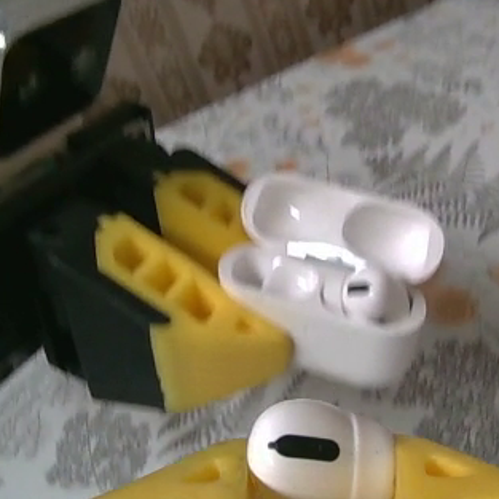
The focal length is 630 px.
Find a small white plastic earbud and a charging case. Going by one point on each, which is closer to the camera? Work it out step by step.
Small white plastic earbud: pixel (375, 297), depth ≈ 15.9 cm
Charging case: pixel (314, 230), depth ≈ 18.2 cm
Comparison: 15.9 < 18.2
Answer: small white plastic earbud
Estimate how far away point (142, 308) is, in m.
0.163
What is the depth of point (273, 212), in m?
0.184
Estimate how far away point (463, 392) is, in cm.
30.3
